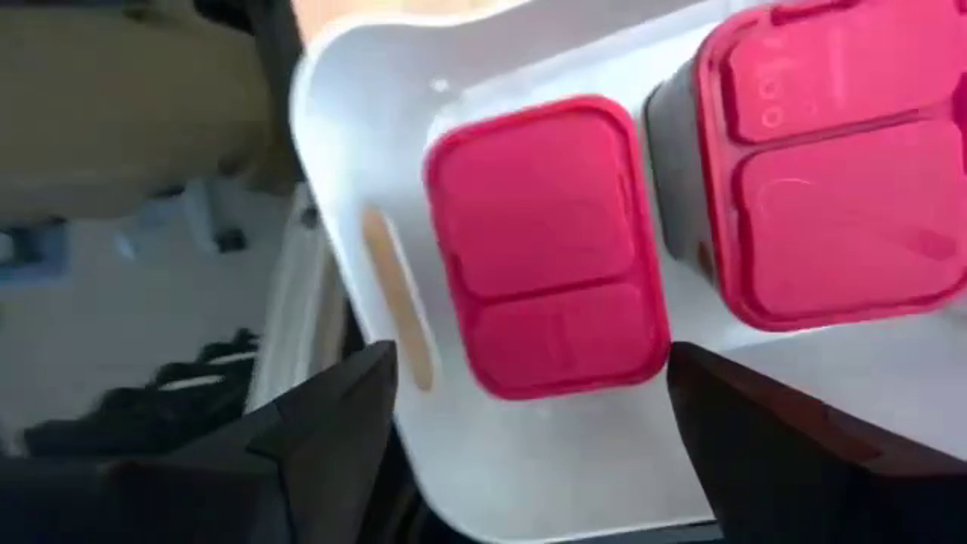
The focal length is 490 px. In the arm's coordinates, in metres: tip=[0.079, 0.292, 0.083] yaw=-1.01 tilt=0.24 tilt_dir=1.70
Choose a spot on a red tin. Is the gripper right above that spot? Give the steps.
Red tin: at (546, 241)
Going straight down, the gripper lands at: (536, 349)
Offset right in the image ≈ 0.002 m
Offset up in the image ≈ 0.025 m
Image right, in the arm's axes = (cos(yaw), sin(yaw)) = (cos(-1.01), sin(-1.01)) = (0.532, -0.847)
Image up, in the arm's axes = (-sin(yaw), cos(yaw)) = (0.847, 0.532)
Move = offset right · image right + offset up · image up = 0.002 · (0.532, -0.847) + 0.025 · (0.847, 0.532) = (0.022, 0.012) m
Target = tip + move = (0.079, 0.292) + (0.022, 0.012) = (0.101, 0.304) m
Length of the move = √(0.022² + 0.012²) = 0.025 m
Lined up (within 0.02 m)? 0.025 ≥ 0.02, so no
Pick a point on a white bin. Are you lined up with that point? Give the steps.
White bin: at (348, 136)
Going straight down, the gripper lands at: (536, 349)
Offset right in the image ≈ -0.054 m
Offset up in the image ≈ 0.048 m
Image right, in the arm's axes = (cos(yaw), sin(yaw)) = (cos(-1.01), sin(-1.01)) = (0.532, -0.847)
Image up, in the arm's axes = (-sin(yaw), cos(yaw)) = (0.847, 0.532)
Move = offset right · image right + offset up · image up = -0.054 · (0.532, -0.847) + 0.048 · (0.847, 0.532) = (0.012, 0.071) m
Target = tip + move = (0.079, 0.292) + (0.012, 0.071) = (0.091, 0.363) m
Length of the move = √(0.012² + 0.071²) = 0.072 m
Lined up (within 0.02 m)? 0.072 ≥ 0.02, so no
